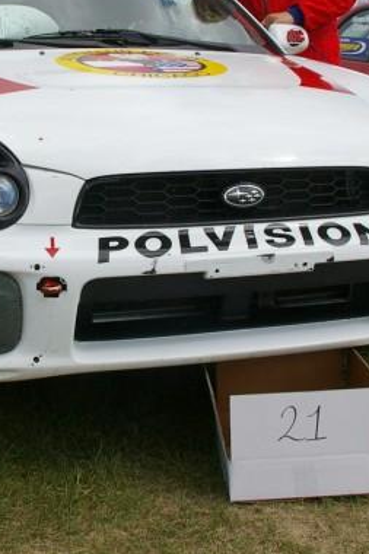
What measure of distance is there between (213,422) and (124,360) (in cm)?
70

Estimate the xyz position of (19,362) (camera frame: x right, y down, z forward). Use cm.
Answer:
(-40, 20, 240)

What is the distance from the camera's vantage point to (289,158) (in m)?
2.57

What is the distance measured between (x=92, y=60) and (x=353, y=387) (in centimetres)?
124

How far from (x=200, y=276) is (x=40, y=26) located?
138 centimetres

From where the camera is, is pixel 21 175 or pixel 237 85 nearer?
pixel 21 175

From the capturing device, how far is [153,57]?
10.5ft

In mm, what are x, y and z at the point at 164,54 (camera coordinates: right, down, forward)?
(-67, -737, 3276)

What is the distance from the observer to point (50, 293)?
2.34 meters

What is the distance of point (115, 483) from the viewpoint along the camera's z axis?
2.62 metres

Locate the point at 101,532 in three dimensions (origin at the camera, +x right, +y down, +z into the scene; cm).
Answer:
(-20, 60, 239)

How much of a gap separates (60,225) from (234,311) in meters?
0.50

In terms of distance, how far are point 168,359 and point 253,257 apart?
323mm

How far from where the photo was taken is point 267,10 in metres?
4.61

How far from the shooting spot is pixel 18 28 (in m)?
3.36

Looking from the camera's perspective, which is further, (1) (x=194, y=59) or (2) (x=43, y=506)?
(1) (x=194, y=59)

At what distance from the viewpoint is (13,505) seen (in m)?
2.50

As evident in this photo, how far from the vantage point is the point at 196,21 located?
3.70 meters

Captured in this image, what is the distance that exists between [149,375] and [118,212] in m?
1.02

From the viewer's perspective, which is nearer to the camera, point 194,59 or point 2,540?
point 2,540

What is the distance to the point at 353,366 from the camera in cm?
286
